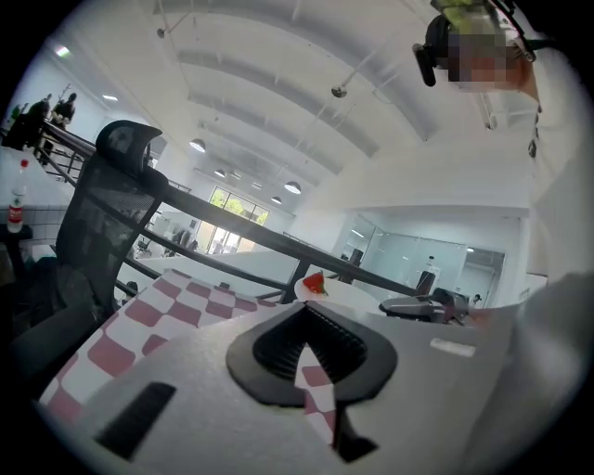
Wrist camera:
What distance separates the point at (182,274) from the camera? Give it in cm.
Roughly 46 centimetres from the viewpoint.
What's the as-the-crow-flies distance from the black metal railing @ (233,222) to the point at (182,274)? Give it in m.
That's roughly 0.31 metres.
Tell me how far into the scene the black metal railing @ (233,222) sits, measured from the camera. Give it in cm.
The depth is 57 centimetres.
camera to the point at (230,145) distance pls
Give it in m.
Approximately 4.68 metres.
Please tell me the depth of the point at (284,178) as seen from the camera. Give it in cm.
611 centimetres from the camera.
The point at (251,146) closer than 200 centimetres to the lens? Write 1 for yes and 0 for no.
0
